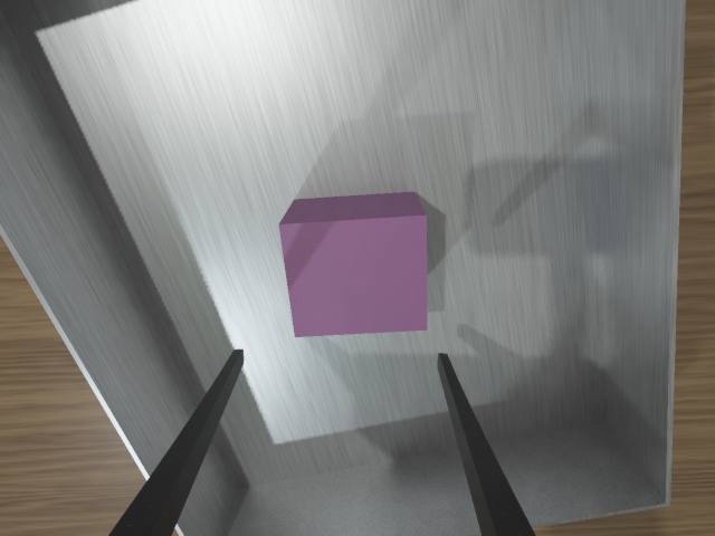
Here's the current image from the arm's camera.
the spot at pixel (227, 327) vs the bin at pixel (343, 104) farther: The spot at pixel (227, 327)
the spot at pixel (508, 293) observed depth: 22.2 cm
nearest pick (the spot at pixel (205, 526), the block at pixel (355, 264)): The block at pixel (355, 264)
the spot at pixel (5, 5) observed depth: 17.5 cm
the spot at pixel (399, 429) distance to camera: 25.6 cm
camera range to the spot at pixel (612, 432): 24.5 cm
